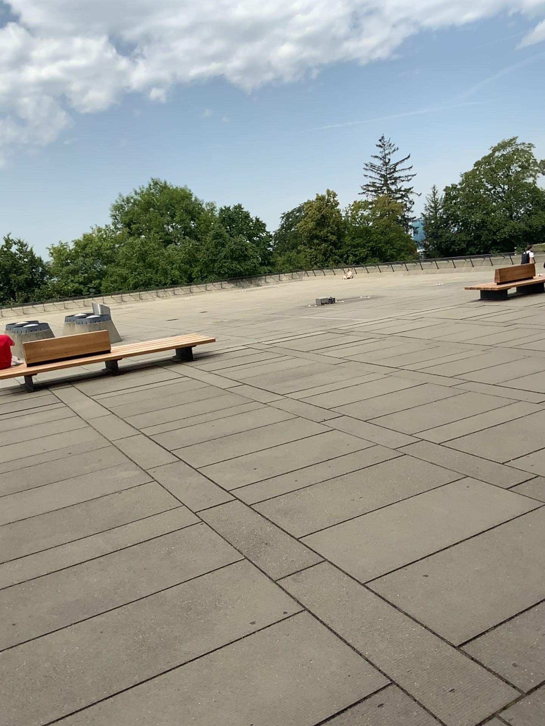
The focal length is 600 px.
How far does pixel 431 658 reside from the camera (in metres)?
2.91

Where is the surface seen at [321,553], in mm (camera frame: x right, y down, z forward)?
(315, 1286, 4043)

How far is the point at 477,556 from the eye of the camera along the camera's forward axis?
12.3ft

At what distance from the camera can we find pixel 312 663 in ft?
9.73

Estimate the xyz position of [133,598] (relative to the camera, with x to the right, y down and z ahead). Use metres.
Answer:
(-0.87, 1.47, 3.74)

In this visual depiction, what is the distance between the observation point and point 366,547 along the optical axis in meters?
4.04

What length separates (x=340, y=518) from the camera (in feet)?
14.9

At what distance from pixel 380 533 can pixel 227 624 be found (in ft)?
4.42

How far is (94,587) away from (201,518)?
1.09 meters

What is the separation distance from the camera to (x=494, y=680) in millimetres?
2734

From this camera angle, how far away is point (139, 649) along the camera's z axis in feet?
10.6

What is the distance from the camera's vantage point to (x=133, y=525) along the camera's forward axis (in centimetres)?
478

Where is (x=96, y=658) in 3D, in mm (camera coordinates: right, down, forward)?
(-938, 1575, 3203)

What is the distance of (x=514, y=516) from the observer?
4250 millimetres
